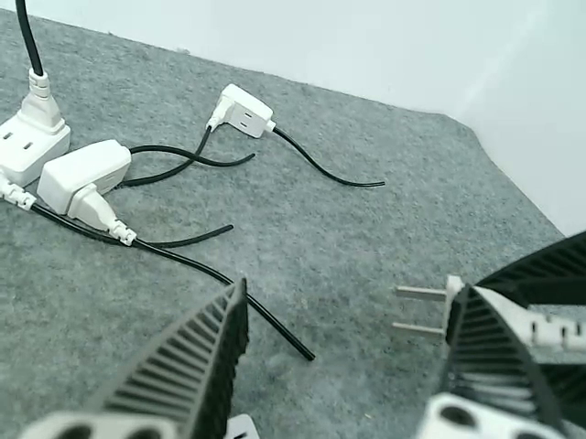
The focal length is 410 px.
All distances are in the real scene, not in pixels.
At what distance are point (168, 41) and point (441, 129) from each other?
1.447 ft

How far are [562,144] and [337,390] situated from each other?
1.768ft

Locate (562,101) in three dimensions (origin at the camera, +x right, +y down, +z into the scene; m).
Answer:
(0.387, -0.171, 0.588)

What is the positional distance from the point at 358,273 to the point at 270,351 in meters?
0.113

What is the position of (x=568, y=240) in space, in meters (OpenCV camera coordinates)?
(0.086, 0.006, 0.128)

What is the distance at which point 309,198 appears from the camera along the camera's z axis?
0.371 m

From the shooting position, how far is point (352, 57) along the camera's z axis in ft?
1.804

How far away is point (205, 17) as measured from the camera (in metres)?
0.434

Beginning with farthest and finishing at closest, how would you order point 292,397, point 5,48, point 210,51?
point 210,51 → point 5,48 → point 292,397

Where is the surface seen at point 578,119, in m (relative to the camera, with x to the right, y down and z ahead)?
(0.398, -0.142, 0.572)

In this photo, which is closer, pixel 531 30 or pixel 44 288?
pixel 44 288

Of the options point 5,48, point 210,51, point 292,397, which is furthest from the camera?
point 210,51

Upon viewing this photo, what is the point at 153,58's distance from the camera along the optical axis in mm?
412

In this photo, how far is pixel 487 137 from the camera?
2.244 ft

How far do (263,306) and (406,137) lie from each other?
0.406 metres

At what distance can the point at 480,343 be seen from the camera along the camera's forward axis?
0.305 feet

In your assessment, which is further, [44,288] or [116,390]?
[44,288]

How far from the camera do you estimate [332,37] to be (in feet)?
1.688

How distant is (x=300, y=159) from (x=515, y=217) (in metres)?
0.331

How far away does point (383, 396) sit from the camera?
259mm

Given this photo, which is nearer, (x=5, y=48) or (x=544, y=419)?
(x=544, y=419)

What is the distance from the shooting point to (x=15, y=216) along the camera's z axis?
9.01 inches

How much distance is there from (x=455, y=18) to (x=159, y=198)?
0.503 metres
